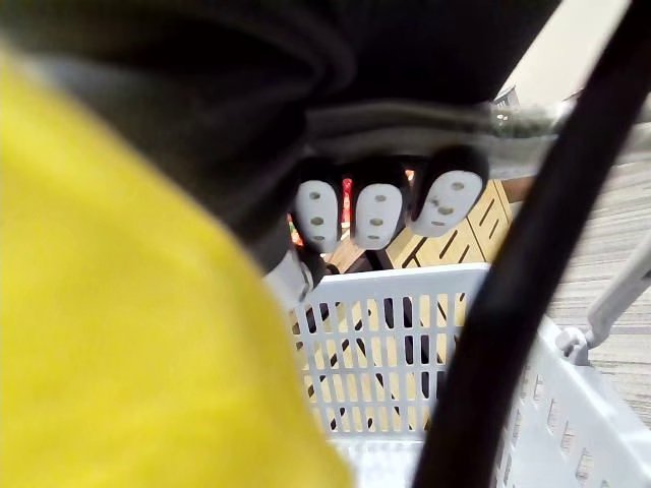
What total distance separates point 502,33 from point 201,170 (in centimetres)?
6.0

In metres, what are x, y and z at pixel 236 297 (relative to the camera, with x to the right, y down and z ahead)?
(-0.019, 0.010, 0.071)

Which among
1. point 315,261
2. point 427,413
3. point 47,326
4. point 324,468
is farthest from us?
point 427,413

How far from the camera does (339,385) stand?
0.933ft

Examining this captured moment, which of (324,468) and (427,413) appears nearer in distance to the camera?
(324,468)

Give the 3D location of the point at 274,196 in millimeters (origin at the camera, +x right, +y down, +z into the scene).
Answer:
(-11, -15, 76)

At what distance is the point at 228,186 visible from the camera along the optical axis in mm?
65

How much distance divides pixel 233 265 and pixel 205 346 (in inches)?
0.73

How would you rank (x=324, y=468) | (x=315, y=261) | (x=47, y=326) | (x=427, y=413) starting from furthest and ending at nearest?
(x=427, y=413) > (x=315, y=261) > (x=324, y=468) > (x=47, y=326)

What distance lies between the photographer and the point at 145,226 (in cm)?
6.0

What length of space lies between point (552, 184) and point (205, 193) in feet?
0.196

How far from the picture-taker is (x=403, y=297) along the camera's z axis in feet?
0.903

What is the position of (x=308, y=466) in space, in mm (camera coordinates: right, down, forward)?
(-2, 49, 72)

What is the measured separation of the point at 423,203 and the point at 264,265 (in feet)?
0.159

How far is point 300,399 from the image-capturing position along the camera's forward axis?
0.264ft

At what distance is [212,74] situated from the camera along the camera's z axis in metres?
0.051

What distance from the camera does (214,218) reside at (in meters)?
0.068

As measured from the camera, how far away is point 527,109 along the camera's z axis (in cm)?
6.7

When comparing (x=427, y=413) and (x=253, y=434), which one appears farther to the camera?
(x=427, y=413)

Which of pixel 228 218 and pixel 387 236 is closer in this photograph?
pixel 228 218

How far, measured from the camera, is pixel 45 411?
0.050 meters

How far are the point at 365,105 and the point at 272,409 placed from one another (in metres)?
0.070

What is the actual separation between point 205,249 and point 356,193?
0.136 ft
